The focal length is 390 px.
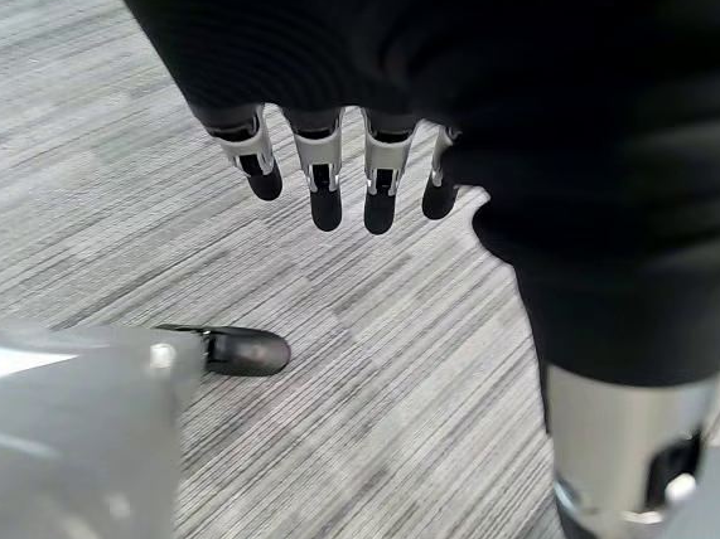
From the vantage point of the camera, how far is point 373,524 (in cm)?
50.6

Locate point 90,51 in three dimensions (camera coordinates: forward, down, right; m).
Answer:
(0.607, -0.330, -0.408)

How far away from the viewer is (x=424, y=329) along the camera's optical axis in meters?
0.604

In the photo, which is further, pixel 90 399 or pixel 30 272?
pixel 30 272

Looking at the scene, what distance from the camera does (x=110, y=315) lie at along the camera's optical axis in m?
0.508

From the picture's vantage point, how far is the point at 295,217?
1.979ft

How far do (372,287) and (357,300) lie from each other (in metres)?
0.032

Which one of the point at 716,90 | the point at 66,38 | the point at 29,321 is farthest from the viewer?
the point at 66,38

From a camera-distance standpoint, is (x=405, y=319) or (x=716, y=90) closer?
(x=716, y=90)

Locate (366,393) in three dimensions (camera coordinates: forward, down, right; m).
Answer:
(0.554, 0.179, 0.008)

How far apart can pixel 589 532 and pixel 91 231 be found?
24.56 inches

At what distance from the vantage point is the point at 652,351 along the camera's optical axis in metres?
0.057

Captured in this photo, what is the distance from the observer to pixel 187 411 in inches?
19.51

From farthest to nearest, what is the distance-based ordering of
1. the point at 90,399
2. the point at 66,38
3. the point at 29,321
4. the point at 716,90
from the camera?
the point at 66,38
the point at 29,321
the point at 90,399
the point at 716,90

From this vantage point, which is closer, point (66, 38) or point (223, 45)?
point (223, 45)

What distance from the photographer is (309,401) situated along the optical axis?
0.534 meters

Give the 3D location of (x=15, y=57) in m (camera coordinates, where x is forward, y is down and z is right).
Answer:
(0.580, -0.309, -0.502)

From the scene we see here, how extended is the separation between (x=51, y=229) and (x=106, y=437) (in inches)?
17.36

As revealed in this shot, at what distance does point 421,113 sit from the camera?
66mm

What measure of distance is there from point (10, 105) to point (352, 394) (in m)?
0.631

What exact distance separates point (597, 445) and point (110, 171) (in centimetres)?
65.5

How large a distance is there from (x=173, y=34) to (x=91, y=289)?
55.4 centimetres

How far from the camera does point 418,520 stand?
519mm
